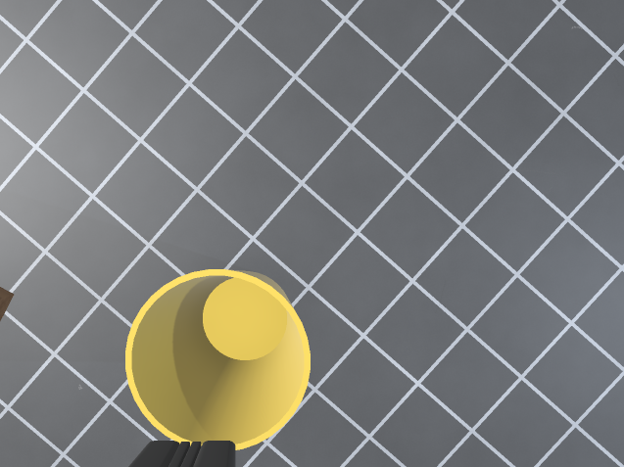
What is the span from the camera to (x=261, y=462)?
0.346m

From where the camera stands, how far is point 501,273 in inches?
13.32

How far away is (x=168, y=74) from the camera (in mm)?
333

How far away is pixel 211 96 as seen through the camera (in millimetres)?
334

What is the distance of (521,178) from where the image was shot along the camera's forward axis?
1.099ft

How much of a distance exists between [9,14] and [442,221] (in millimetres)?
312

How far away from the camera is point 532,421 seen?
1.126 feet

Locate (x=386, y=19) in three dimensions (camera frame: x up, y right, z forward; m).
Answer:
(0.138, 0.048, 0.330)

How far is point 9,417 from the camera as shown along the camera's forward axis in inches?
13.61

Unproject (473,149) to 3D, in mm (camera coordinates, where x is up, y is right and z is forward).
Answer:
(55, 105, 334)

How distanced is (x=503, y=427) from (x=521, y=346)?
5.6 cm

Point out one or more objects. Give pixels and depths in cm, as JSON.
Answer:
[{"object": "cup", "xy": [218, 357], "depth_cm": 33.1}]

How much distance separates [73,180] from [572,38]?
0.337 m

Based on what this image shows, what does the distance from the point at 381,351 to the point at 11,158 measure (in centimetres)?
27.6

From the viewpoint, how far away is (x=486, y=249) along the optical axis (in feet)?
1.108
